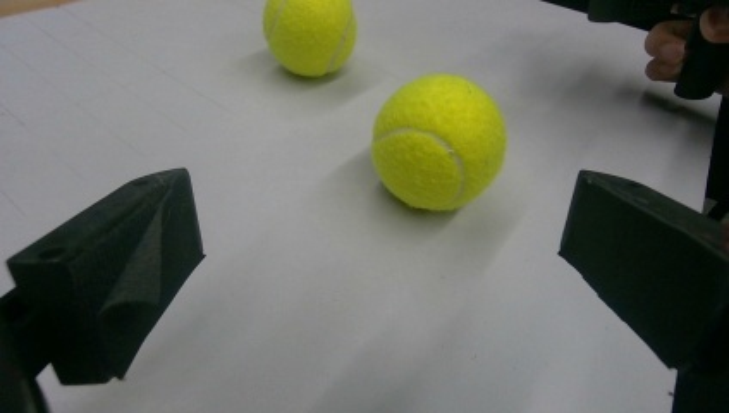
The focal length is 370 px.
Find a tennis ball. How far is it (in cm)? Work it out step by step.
Location: (439, 141)
Edge pixels: (389, 190), (485, 94)
Span in the image = √((485 - 389)² + (190 - 94)²) = 136 px
Real span ≈ 6.1 cm
Distance from the camera = focal length · real span / span in the image = 370 · 6.1 / 136 = 16.6 cm
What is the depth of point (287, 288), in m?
0.161
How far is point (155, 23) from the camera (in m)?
0.320
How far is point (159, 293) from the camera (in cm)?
7.4
